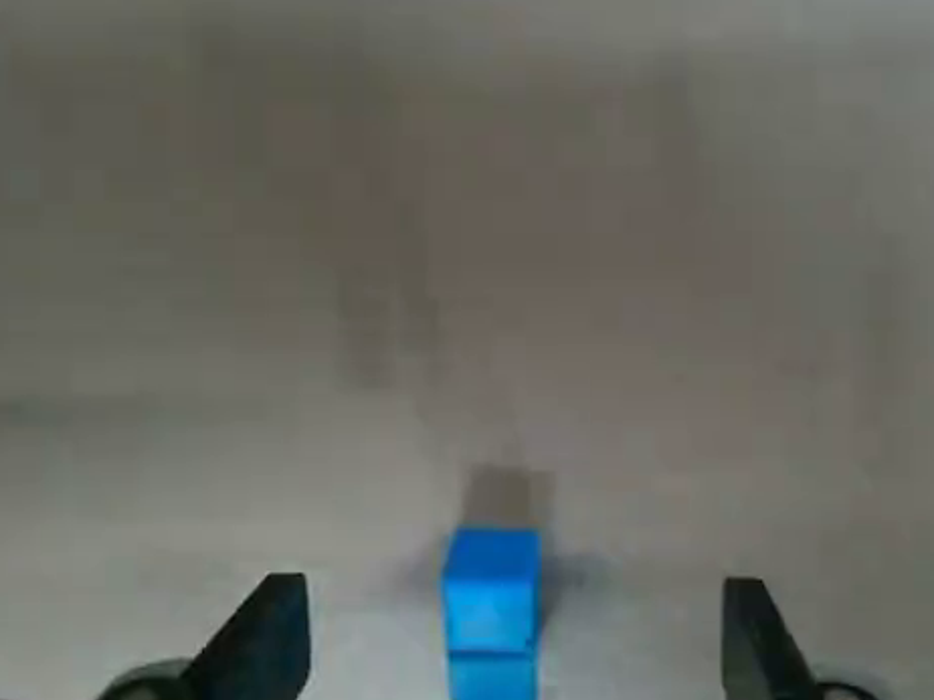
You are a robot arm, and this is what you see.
The small blue magnetic cube seen at (492, 563) — how far ahead of the fingertips along the approach axis? Close to 2 centimeters.
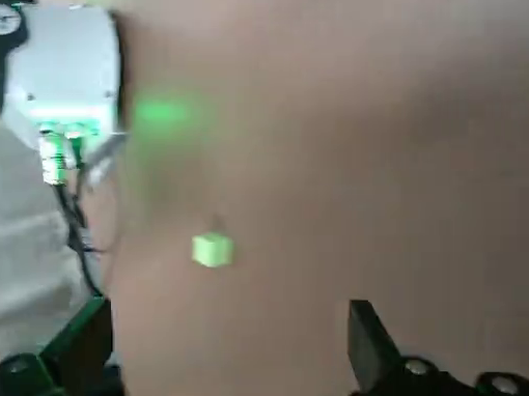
The green block seen at (212, 247) — how far ahead of the fingertips along the approach axis? Close to 16 centimeters.
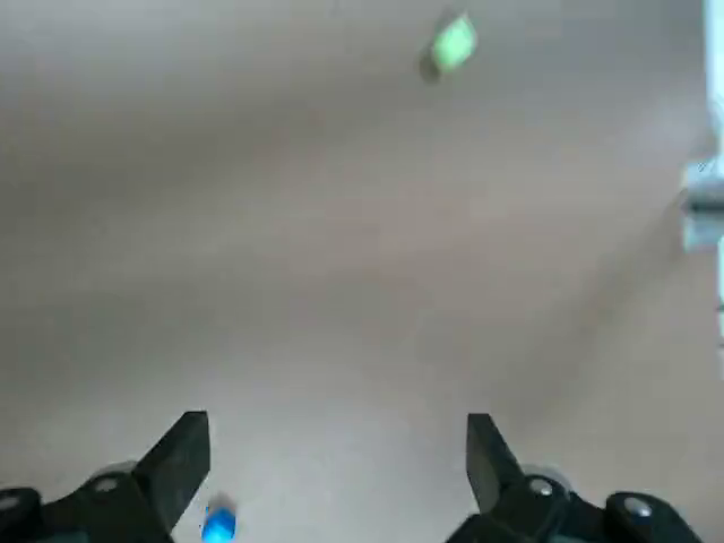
The green block — how far ahead of the fingertips along the approach axis? Close to 19 centimeters.
